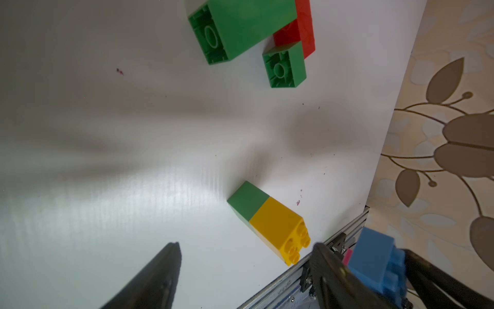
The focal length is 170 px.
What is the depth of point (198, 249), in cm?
17.7
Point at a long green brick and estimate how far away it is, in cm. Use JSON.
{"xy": [230, 25], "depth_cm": 10.8}
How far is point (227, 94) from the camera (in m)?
0.15
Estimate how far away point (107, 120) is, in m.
0.11
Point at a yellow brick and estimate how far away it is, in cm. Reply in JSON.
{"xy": [278, 225], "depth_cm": 14.4}
